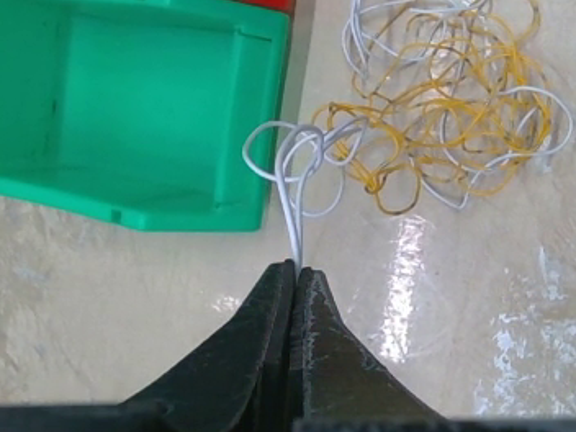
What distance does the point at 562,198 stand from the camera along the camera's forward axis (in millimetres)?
317

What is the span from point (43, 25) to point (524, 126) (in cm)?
29.5

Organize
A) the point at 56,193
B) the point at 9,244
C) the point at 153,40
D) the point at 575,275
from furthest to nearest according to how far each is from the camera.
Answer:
the point at 9,244 > the point at 153,40 > the point at 56,193 > the point at 575,275

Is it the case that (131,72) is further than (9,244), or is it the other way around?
(9,244)

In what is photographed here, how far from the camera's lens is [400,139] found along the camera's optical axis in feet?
1.133

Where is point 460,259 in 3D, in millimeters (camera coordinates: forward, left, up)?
(341, -93, -23)

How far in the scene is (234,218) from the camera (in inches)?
13.60

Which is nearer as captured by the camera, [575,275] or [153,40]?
[575,275]

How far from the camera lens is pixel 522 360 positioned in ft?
1.097

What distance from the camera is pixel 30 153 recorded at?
1.361 ft

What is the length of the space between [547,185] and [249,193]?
0.514 ft

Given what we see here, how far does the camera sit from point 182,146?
1.307 feet

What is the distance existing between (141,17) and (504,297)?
258mm

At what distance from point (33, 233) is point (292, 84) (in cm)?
21.7

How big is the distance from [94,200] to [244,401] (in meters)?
0.274

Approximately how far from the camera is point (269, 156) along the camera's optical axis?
35.3cm

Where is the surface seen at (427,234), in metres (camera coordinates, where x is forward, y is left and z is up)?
(0.347, -0.077, -0.010)

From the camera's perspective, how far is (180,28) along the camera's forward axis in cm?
39.1

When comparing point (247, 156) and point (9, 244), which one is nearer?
point (247, 156)

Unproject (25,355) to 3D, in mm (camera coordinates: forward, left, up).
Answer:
(470, 185, -98)

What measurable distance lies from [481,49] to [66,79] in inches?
10.55

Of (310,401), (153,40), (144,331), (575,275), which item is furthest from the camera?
(144,331)

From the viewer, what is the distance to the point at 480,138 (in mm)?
330
